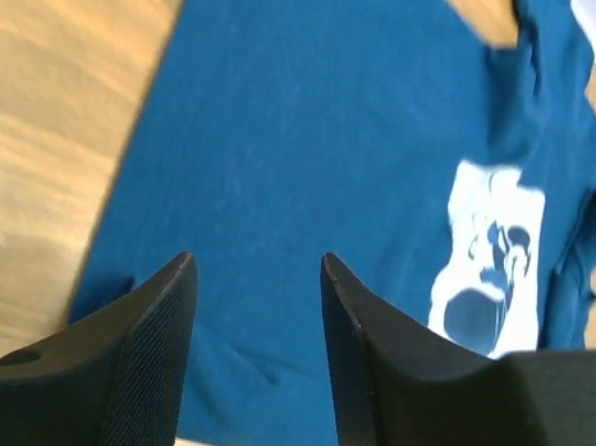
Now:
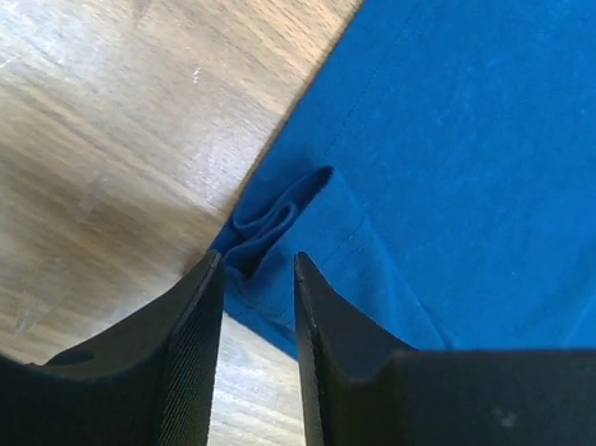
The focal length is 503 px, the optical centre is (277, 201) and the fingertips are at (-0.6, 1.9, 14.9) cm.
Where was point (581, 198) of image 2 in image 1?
[360, 226]
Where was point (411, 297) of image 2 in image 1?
[229, 352]
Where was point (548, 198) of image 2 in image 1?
[332, 235]
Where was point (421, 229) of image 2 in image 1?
[231, 294]
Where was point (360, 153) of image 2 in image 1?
[159, 253]
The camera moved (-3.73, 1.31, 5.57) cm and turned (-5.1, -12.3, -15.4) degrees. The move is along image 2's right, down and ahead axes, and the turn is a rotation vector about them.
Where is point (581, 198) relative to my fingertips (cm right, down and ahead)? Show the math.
Same point in image 1: (360, 226)
Lens distortion: small
With the camera's turn undone = (360, 226) rotated by (5.1, 12.3, 15.4) degrees = (471, 219)
Disparity in x = 471 - 581 = -110 px
Pixels from centre = 471 - 277 = 194 px
Depth = (focal length · move right - pixels from centre · move ahead) / disparity = (503 · (-3.73) - 194 · 5.57) / (-110) = (-1876.19 - 1080.58) / (-110) = -2956.77 / (-110) = 26.9 cm
Right of the camera ≈ 16.5 cm
Down from the camera ≈ -0.2 cm
Offset = (right, down, depth) - fingertips = (16.5, -0.2, 26.9) - (-0.6, 1.9, 14.9) = (17.1, -2.1, 12.0) cm
Between the fingers? no
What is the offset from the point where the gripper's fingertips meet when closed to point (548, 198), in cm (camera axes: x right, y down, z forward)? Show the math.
Same point in image 1: (332, 235)
Lens distortion: small
With the camera's turn undone = (332, 235) rotated by (5.1, 12.3, 15.4) degrees = (438, 220)
Disparity in x = 438 - 548 = -110 px
Pixels from centre = 438 - 277 = 161 px
Depth = (focal length · move right - pixels from centre · move ahead) / disparity = (503 · (-3.73) - 161 · 5.57) / (-110) = (-1876.19 - 896.77) / (-110) = -2772.96 / (-110) = 25.2 cm
Right of the camera ≈ 13.7 cm
Down from the camera ≈ -0.1 cm
Offset = (right, down, depth) - fingertips = (13.7, -0.1, 25.2) - (-0.6, 1.9, 14.9) = (14.3, -2.0, 10.3) cm
Between the fingers? no
